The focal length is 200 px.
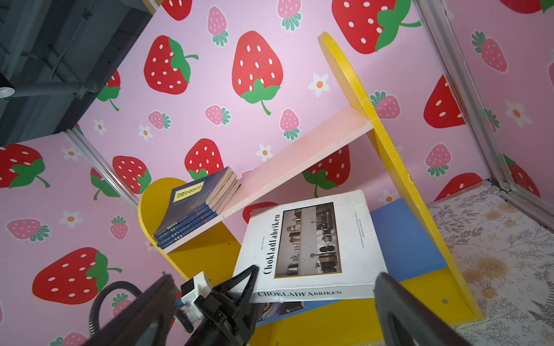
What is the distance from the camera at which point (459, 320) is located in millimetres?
382

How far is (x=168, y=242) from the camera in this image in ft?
1.472

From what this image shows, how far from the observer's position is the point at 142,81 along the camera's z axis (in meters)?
0.727

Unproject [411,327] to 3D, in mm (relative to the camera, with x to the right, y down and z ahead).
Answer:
(46, 49, 71)

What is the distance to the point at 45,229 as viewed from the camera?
672mm

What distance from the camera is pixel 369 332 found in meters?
0.455

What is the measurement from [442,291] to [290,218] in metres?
0.346

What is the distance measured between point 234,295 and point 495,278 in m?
0.501

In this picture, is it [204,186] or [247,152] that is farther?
[247,152]

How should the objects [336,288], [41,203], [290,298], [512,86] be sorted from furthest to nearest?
[41,203] → [512,86] → [290,298] → [336,288]

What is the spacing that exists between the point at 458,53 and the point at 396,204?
368mm

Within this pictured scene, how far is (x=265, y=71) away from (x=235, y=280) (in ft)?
1.782

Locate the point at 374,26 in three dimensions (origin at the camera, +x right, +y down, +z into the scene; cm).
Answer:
(25.3, -35.6, 52.5)

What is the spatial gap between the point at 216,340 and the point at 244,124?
1.860ft

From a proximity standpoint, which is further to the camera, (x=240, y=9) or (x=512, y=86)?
(x=240, y=9)

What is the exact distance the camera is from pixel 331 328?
0.514 meters

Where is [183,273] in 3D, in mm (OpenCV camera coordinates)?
(-221, 221, 480)

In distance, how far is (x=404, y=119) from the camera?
593 mm

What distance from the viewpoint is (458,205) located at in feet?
1.886

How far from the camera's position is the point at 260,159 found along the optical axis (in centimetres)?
74.3

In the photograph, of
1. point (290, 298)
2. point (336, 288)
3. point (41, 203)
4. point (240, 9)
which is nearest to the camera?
point (336, 288)

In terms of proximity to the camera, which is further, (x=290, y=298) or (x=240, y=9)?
(x=240, y=9)

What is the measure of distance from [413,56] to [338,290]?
22.46 inches
